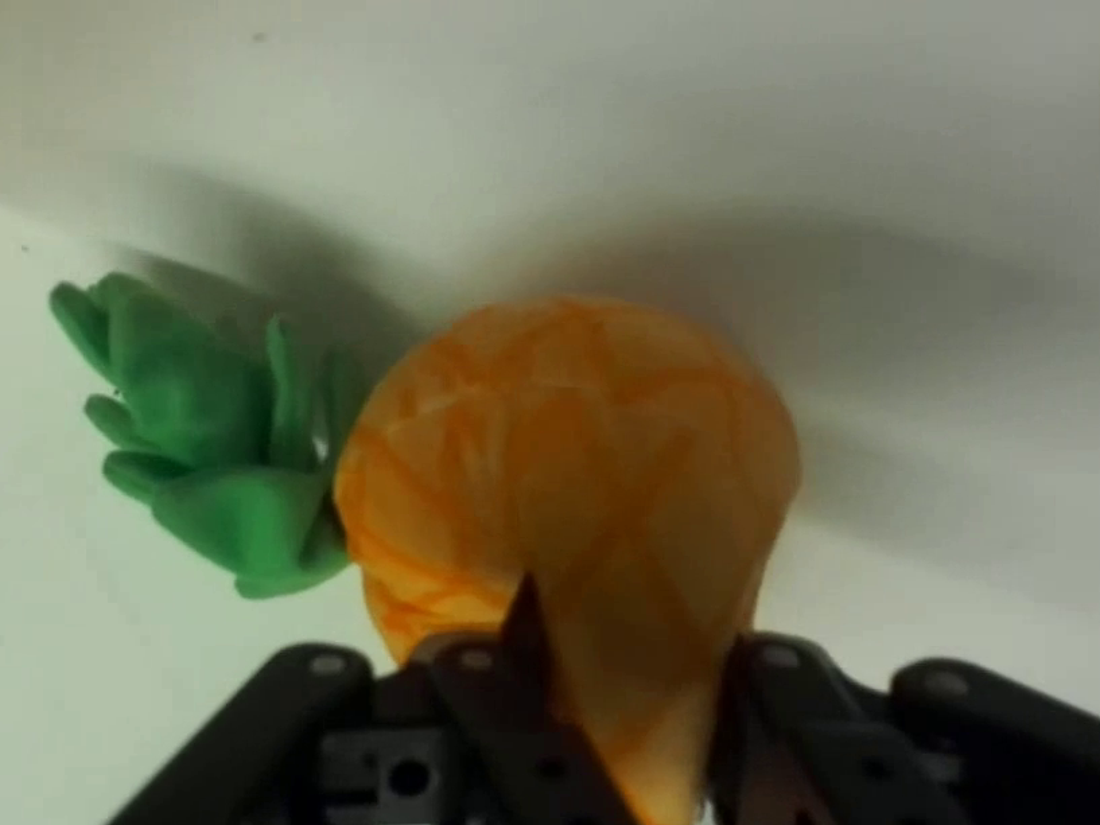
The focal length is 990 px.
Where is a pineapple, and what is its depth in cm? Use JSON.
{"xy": [544, 458], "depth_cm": 14.1}
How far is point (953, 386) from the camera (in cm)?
17.2
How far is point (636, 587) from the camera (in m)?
0.133
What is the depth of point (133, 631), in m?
0.290
